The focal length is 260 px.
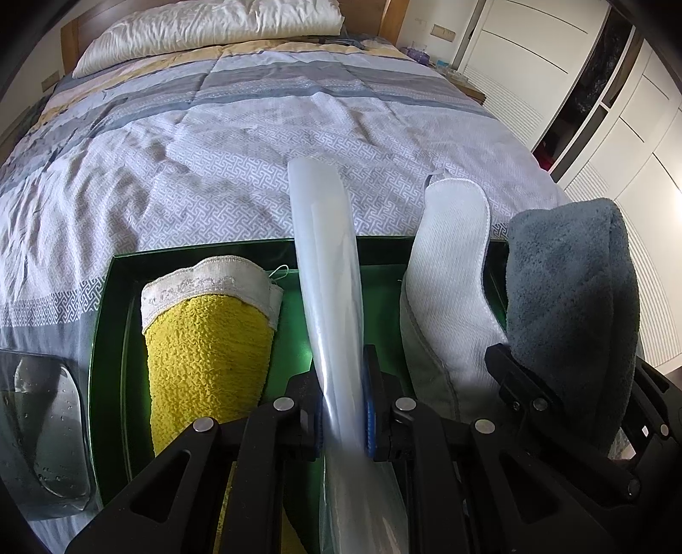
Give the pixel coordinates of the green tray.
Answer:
(106, 324)

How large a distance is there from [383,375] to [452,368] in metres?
0.054

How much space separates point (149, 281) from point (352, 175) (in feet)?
0.629

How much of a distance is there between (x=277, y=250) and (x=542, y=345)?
0.152 metres

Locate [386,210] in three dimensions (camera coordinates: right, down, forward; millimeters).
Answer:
(39, -67, 214)

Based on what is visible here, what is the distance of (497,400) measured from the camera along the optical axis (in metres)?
0.111

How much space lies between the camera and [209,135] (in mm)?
237

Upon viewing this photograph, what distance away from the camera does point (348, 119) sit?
284 millimetres

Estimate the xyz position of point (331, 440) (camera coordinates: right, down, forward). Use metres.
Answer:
(-0.003, 0.054, 0.084)

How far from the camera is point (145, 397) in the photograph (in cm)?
11.9

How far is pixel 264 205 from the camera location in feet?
0.644

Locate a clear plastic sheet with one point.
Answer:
[328, 272]

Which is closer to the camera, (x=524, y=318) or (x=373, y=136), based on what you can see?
(x=524, y=318)

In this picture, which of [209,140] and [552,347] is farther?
[209,140]

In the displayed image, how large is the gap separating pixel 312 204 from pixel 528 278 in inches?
4.04

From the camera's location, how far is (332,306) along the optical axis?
0.095 m

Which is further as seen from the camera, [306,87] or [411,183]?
[306,87]

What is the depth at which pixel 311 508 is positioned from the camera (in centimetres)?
10.9

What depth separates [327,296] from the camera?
0.095m

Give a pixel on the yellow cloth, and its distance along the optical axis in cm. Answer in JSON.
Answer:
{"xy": [204, 349], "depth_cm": 9.8}
